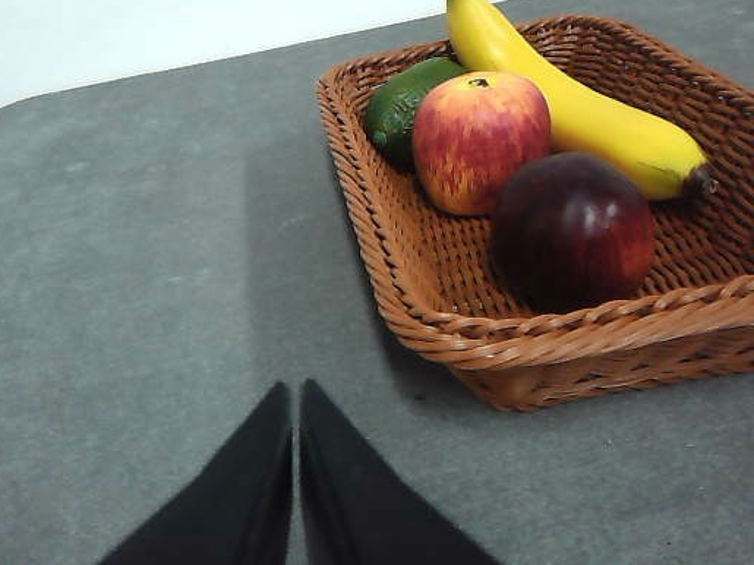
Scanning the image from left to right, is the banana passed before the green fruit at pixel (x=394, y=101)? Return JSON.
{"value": "no"}
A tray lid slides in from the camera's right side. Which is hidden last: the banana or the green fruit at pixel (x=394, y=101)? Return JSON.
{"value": "the green fruit"}
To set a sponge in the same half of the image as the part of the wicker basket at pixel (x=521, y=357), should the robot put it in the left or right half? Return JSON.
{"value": "right"}
